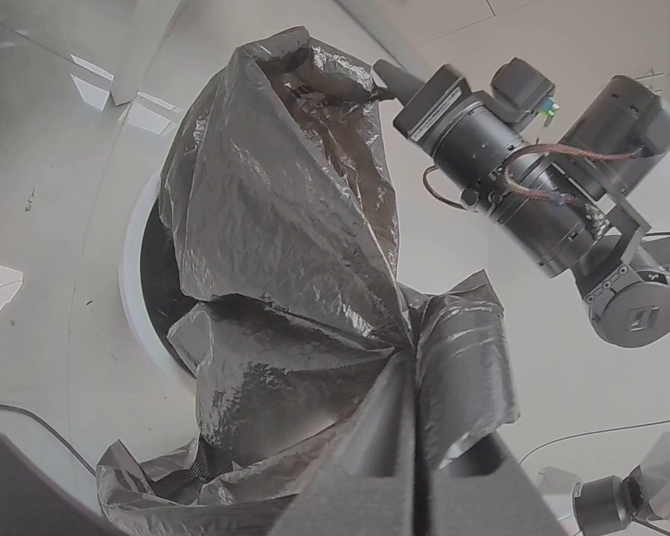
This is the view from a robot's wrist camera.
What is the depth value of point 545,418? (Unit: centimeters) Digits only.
93.3
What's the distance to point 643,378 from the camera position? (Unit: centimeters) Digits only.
69.6
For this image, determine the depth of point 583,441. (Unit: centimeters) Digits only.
81.1
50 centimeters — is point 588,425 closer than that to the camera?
No
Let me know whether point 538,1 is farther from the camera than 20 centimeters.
Yes
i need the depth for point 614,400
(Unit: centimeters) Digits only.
76.0
